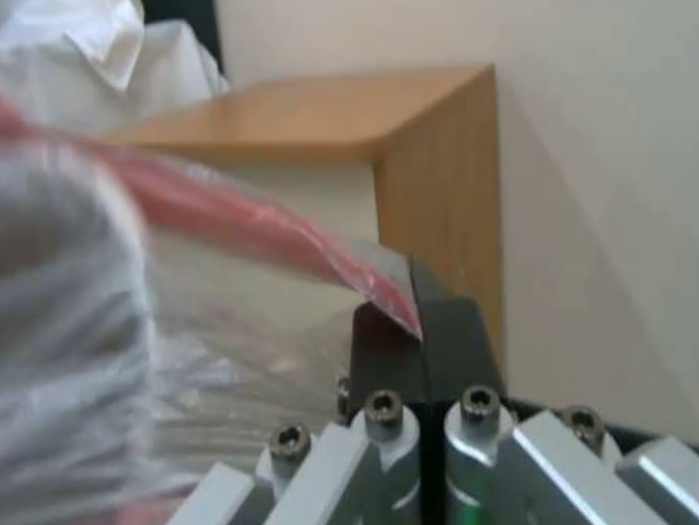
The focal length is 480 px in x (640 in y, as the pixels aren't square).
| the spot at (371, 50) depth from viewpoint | 27.4 inches |
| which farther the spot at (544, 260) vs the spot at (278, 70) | the spot at (278, 70) |
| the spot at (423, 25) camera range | 25.4 inches |
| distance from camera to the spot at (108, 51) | 25.2 inches |
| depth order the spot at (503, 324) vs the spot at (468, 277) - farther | the spot at (503, 324) |
